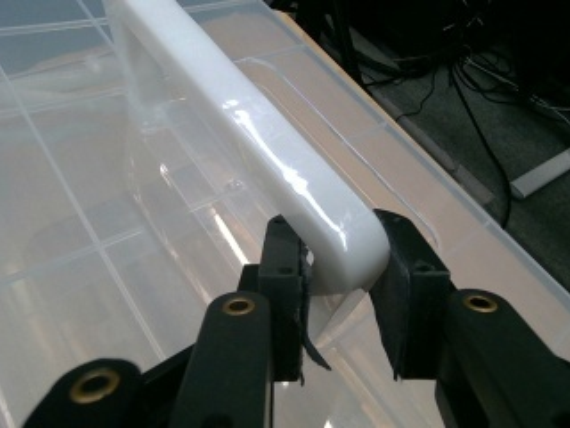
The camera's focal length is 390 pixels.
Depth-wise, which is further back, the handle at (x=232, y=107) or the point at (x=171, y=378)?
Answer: the handle at (x=232, y=107)
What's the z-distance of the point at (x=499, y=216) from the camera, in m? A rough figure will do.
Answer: ~1.21 metres
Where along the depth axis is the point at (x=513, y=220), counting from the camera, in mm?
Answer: ~1217 millimetres
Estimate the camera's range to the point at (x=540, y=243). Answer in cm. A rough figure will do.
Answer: ~118 centimetres
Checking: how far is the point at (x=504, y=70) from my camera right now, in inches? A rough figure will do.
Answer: ~64 inches
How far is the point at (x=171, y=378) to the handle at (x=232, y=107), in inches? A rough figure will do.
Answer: ~3 inches
